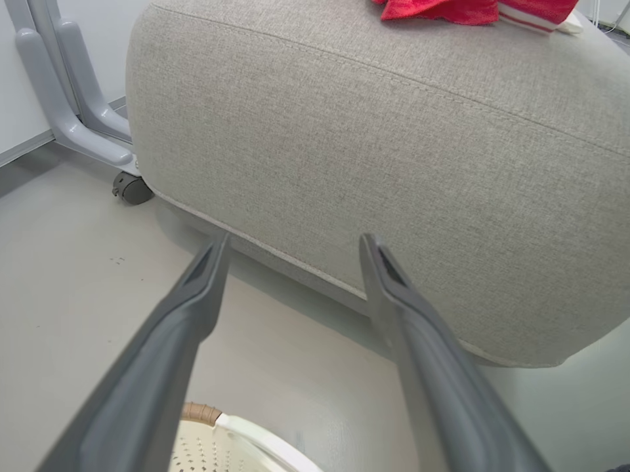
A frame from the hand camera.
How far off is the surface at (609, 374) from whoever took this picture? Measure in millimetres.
488
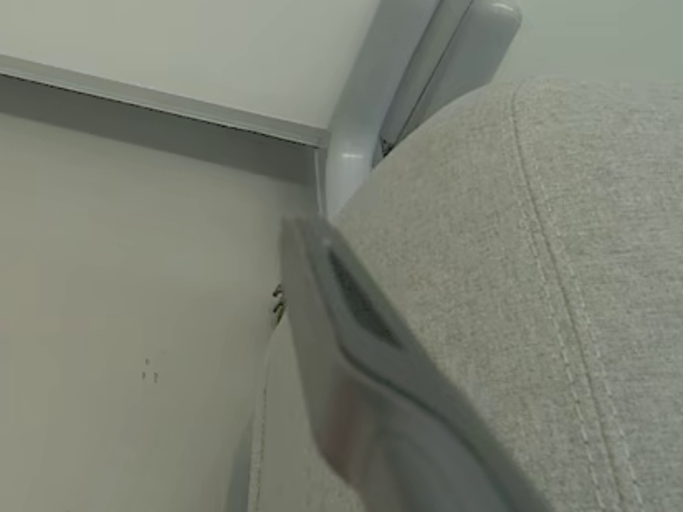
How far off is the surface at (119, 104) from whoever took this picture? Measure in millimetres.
807
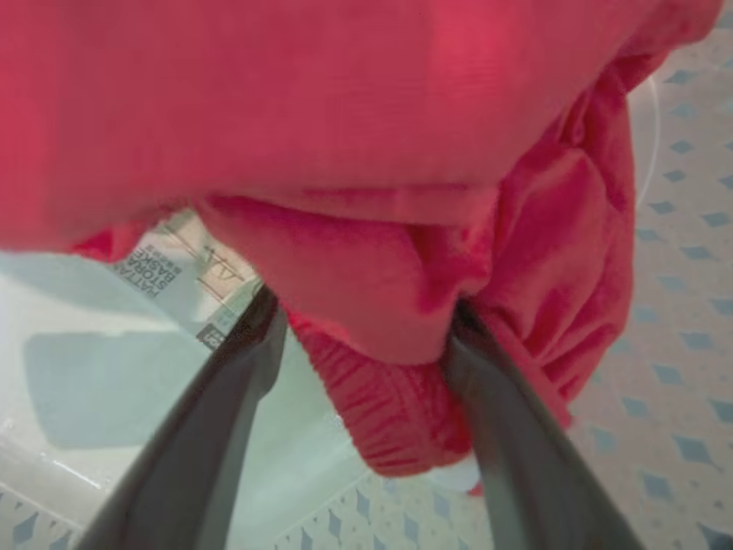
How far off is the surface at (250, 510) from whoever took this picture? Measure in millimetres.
157
